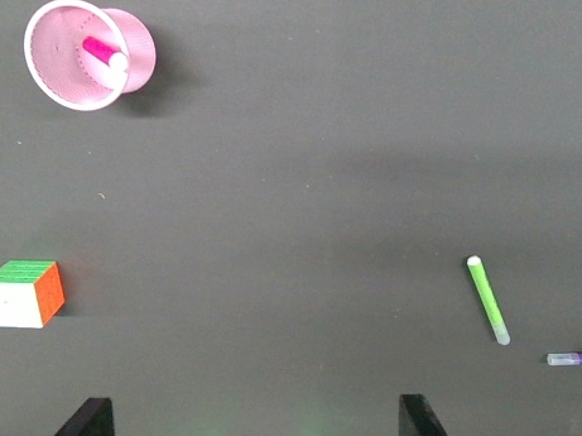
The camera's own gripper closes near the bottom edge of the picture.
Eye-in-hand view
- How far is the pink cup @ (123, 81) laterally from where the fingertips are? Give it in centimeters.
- 13.5 cm to the left
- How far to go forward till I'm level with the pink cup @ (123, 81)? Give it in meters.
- Approx. 0.278 m
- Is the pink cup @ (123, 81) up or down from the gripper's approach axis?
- Up
